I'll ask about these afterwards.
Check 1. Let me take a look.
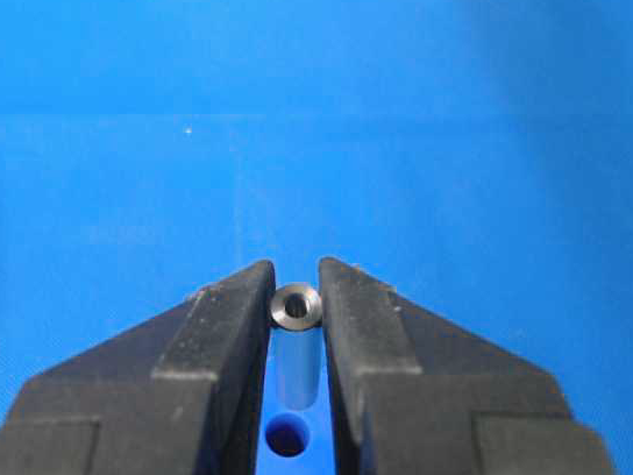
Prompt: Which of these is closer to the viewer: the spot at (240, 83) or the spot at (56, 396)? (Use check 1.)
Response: The spot at (56, 396)

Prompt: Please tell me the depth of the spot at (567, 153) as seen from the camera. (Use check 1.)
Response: 0.364 meters

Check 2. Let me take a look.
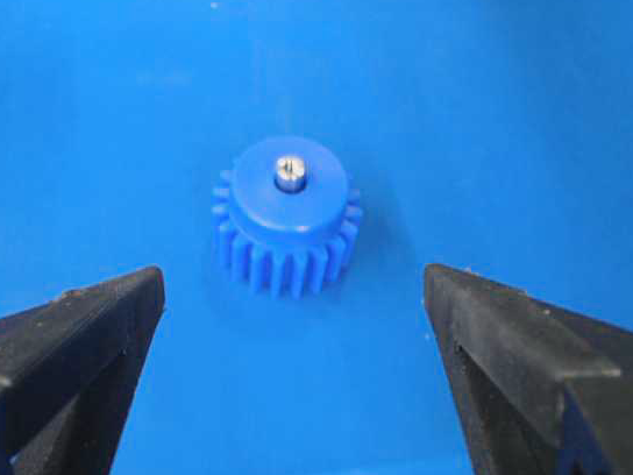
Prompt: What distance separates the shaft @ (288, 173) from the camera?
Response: 0.308 meters

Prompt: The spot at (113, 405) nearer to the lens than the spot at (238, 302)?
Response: Yep

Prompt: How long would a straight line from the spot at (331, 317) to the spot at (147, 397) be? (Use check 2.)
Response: 0.084 meters

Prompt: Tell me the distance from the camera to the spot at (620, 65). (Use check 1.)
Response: 0.404 meters

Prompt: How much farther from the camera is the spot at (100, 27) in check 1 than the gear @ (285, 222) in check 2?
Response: 0.072 meters

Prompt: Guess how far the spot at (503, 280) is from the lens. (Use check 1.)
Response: 0.318 meters

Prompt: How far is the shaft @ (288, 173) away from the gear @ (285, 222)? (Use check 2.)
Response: 0.022 meters

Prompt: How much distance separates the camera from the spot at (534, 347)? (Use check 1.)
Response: 0.301 meters

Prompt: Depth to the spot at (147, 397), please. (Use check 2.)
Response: 0.296 meters

